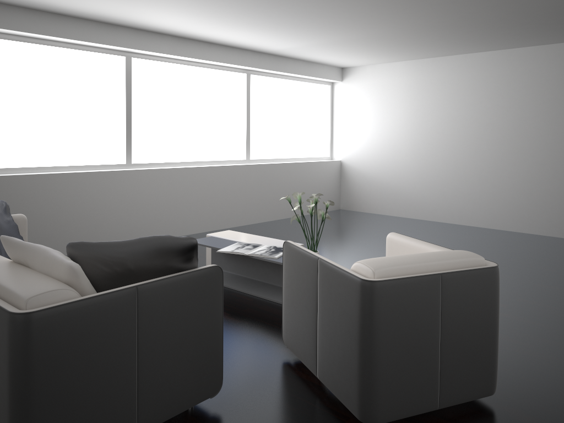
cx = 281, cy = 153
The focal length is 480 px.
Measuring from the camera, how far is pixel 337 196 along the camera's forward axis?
8.55 m

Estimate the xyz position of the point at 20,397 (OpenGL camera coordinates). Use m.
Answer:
(-0.87, -0.81, -1.61)

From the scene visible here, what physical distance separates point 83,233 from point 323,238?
2791mm

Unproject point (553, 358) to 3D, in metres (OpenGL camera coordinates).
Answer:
(1.55, -1.17, -2.78)

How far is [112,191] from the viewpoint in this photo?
5.45m

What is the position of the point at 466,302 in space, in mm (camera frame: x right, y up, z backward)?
(830, -670, -2184)

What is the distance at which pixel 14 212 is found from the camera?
15.5 ft

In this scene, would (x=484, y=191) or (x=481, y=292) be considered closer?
(x=481, y=292)

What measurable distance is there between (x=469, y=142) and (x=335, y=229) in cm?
236

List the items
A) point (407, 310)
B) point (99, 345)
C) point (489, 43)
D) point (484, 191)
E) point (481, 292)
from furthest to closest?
point (484, 191) > point (489, 43) > point (481, 292) > point (407, 310) > point (99, 345)

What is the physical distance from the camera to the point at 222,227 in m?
6.64

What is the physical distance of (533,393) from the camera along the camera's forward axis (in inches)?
94.0

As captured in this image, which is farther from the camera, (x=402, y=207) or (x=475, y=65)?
(x=402, y=207)

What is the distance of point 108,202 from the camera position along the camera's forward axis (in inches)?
214

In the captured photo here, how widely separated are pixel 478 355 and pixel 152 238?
157cm

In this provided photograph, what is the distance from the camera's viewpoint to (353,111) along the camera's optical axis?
840 centimetres

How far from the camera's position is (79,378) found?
174cm

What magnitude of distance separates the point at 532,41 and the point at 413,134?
2.19 metres

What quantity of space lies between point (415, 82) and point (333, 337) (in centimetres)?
600

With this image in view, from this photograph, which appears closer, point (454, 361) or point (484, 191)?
point (454, 361)

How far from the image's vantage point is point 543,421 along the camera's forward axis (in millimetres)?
2154

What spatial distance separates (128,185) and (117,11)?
1944 mm

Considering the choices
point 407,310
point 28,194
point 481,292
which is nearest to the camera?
point 407,310
